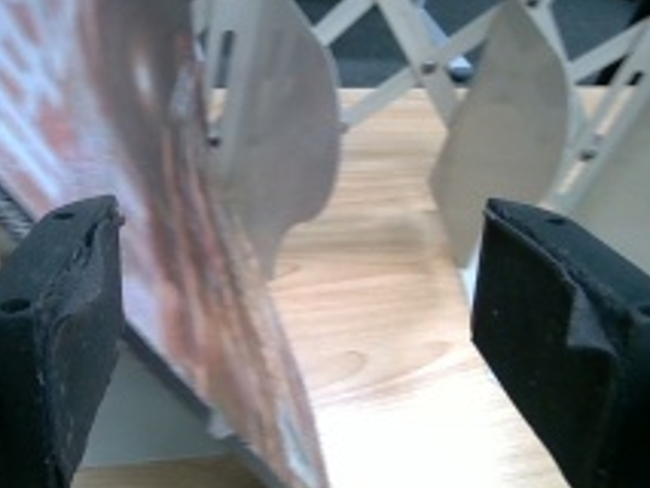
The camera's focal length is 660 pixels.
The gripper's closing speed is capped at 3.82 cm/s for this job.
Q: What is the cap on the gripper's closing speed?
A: The closing speed is capped at 3.82 cm/s.
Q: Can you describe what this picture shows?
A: Two dark gripper fingers are open in front of a pale expanding rack with curved dividers, with a glossy, colourful book or magazine leaning at the left.
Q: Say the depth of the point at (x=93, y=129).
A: 16.6 centimeters
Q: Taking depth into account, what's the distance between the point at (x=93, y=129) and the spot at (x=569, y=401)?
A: 13.1 centimeters
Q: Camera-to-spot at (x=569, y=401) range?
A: 8.3 centimeters
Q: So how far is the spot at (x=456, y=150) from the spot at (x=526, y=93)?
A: 7.4 centimeters
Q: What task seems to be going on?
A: Possibly placing or removing a book in a rack
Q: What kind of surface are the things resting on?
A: They are on a light surface with a wood grain.
